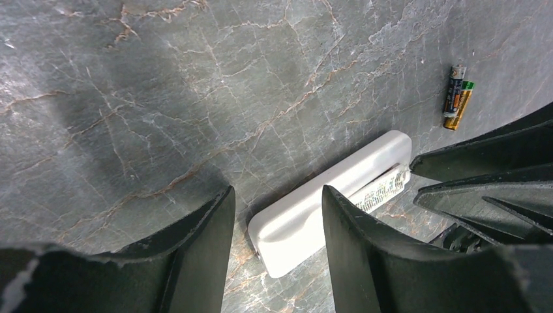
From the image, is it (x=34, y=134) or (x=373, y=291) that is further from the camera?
(x=34, y=134)

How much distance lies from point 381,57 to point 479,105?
0.555 ft

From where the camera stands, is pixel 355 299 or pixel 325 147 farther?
pixel 325 147

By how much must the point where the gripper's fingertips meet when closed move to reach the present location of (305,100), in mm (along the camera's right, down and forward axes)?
(16, -50, 8)

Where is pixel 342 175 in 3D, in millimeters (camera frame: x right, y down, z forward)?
(38, 11, 173)

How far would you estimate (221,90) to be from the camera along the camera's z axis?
129 millimetres

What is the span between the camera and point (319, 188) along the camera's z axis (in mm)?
167

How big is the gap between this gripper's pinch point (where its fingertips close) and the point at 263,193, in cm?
1.8

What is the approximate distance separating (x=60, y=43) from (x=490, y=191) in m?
0.204

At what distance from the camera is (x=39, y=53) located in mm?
91

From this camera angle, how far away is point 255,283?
0.191 metres

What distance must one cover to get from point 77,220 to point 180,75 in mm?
74

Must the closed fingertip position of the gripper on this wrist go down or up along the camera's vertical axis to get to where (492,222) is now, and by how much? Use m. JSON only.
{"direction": "down", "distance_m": 0.020}

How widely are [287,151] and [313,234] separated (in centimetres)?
5.3

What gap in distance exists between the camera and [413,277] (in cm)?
4.9

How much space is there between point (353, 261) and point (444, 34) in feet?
0.646

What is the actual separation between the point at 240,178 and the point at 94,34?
8.8 cm

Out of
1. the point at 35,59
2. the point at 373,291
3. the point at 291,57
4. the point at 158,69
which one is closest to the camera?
the point at 373,291

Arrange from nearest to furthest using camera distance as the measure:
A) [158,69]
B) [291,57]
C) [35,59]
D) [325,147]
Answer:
[35,59], [158,69], [291,57], [325,147]

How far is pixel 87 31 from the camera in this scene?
3.74 inches

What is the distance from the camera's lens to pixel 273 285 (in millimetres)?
202

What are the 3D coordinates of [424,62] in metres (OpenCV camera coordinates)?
(0.105, -0.069, 0.204)

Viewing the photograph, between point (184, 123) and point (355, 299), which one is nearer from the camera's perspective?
point (355, 299)

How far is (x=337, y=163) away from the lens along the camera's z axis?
191 millimetres

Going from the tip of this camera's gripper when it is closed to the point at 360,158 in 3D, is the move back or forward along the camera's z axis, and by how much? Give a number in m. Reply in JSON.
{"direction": "forward", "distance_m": 0.032}

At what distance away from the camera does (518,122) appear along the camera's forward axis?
0.559 feet

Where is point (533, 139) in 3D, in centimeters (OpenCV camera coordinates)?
(14.5, -1.0, 16.0)
